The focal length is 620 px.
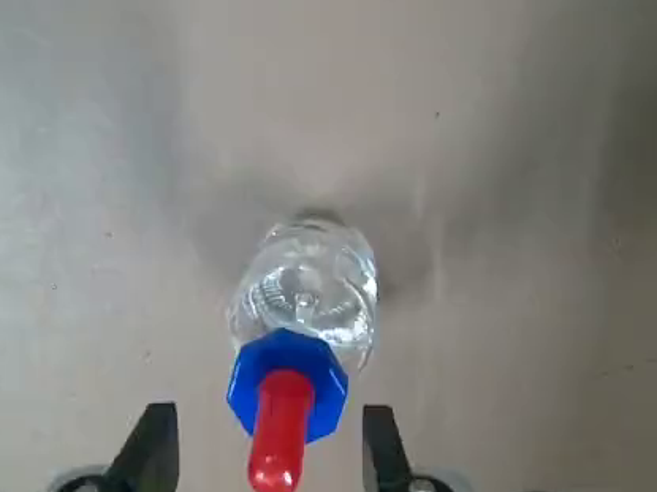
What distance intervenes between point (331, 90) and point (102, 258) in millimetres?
133

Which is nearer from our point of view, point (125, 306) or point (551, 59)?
point (551, 59)

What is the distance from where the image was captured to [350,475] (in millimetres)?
313

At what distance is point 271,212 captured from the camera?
27.2cm

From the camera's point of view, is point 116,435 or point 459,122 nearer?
point 459,122

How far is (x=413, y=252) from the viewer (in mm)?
273

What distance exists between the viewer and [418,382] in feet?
0.96

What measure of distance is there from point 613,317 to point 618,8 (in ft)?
0.43

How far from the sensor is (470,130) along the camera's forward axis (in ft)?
0.83

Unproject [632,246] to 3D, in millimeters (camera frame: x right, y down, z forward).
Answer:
(129, 0, 265)

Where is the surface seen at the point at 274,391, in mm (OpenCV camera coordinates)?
(-15, 40, 171)

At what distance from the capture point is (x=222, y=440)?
1.025ft

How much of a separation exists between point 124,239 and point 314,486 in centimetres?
15.7

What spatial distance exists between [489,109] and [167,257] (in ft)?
0.52

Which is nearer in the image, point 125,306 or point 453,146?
point 453,146

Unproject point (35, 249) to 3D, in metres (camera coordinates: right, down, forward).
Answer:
(-0.140, 0.001, 0.286)

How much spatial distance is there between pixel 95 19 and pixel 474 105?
16.3 cm

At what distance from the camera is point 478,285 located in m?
0.28

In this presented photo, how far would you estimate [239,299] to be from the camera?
21.8 centimetres

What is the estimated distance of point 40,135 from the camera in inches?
10.58

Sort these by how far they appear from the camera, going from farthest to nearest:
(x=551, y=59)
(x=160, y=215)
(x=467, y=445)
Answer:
(x=467, y=445) → (x=160, y=215) → (x=551, y=59)

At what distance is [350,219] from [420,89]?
63 millimetres

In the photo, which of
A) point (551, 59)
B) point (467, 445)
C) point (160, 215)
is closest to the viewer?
point (551, 59)
